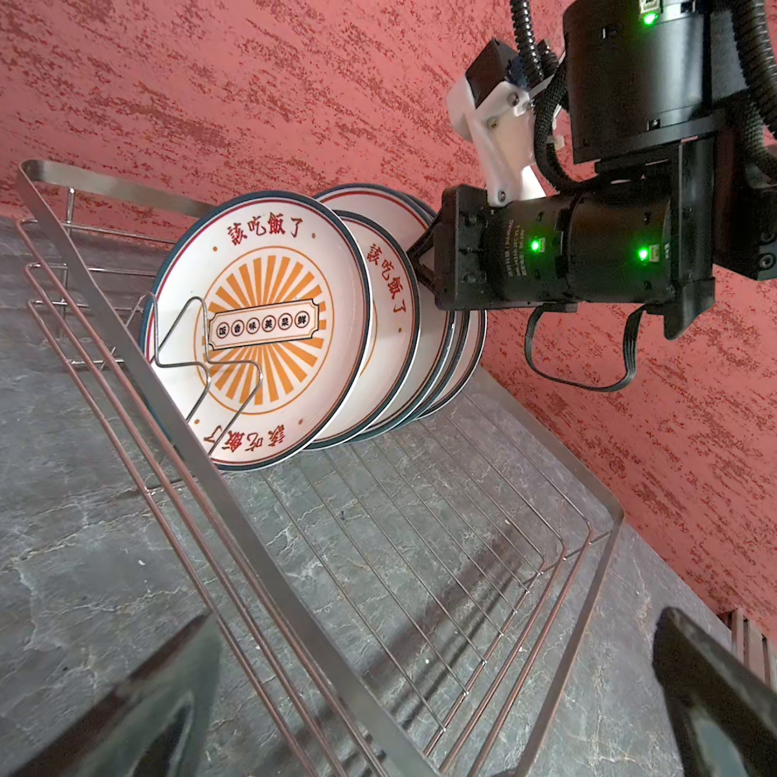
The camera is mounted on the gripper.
[request] Suppose you drive the end effector forward by 390 mm. Would you still come up short of the plates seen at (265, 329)? (yes/no)
[reply] No
[request] side-to-side offset of the plates from fingertips
[reply] 115 mm left
